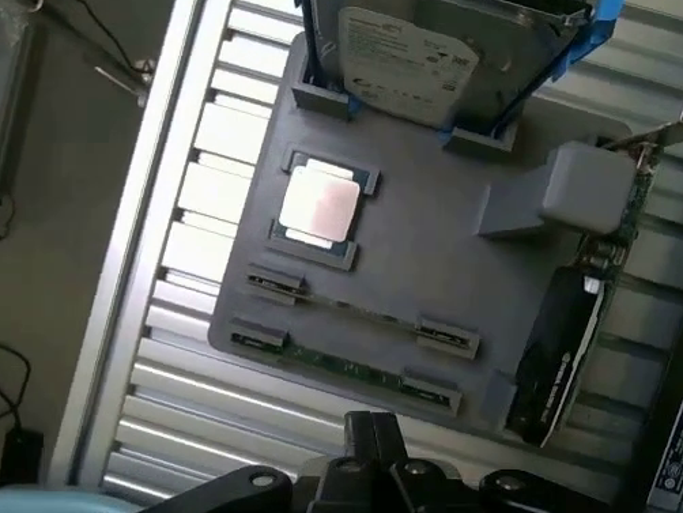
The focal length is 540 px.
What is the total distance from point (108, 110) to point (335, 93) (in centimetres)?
104.2

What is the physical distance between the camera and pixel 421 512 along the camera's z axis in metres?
0.088

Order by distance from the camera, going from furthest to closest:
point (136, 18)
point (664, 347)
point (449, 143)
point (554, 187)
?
1. point (136, 18)
2. point (664, 347)
3. point (449, 143)
4. point (554, 187)

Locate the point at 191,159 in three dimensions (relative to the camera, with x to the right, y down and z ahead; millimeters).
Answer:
(-98, -63, 349)

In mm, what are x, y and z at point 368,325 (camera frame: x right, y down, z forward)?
(16, 44, 336)

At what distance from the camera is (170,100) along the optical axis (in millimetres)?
349

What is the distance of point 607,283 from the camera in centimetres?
26.0

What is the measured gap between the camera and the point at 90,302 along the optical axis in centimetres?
118.6

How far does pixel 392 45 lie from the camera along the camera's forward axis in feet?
0.778

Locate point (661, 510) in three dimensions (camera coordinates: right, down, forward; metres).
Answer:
(0.195, 0.155, 0.323)

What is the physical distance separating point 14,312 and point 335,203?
1157 mm

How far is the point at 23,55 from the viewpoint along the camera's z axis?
3.598 feet

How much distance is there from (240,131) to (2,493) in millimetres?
268

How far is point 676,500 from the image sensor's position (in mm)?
321

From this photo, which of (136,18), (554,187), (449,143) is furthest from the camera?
(136,18)

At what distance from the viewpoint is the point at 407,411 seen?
34.4cm

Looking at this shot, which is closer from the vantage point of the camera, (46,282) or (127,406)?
(127,406)

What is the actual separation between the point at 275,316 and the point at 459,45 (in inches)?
7.55

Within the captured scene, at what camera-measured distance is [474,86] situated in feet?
0.836

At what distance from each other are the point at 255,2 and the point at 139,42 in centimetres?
95.5

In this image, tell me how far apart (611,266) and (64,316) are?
1.205 m

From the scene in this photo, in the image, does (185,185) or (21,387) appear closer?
(185,185)

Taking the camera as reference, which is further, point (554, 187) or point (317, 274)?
point (317, 274)
